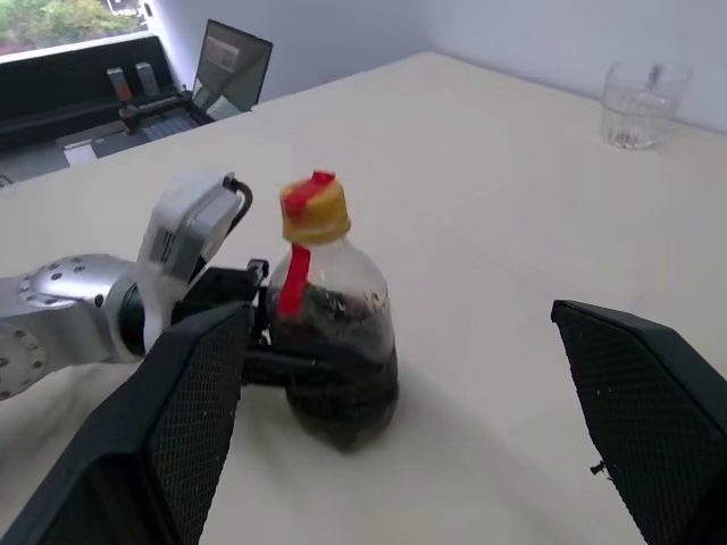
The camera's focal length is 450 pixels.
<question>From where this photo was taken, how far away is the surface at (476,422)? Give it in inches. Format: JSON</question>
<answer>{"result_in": 11.1}</answer>
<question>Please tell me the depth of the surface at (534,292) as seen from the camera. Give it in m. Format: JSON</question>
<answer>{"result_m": 0.368}</answer>
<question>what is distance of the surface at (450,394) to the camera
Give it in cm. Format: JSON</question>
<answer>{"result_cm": 30.0}</answer>
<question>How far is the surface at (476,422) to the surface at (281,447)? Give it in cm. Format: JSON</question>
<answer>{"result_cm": 12.4}</answer>
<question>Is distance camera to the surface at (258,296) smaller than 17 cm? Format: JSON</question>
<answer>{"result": false}</answer>
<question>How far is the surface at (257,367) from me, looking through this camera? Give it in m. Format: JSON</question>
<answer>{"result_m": 0.229}</answer>
